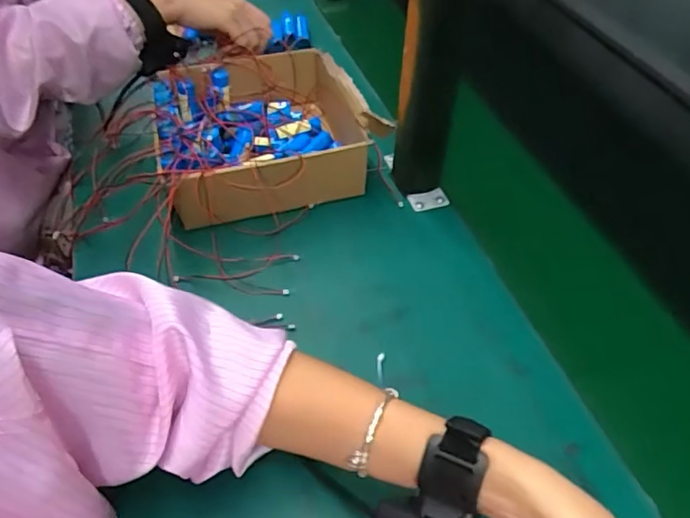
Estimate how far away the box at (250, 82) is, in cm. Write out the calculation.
Endpoints: (174, 184), (366, 184)
Real size ≈ 21.3 cm
Size in pixels = 366 - 174 = 192 px
Focal length ≈ 560 px
Depth = focal length × real size / size in pixels = 560 × 21.3 / 192 = 62.1 cm
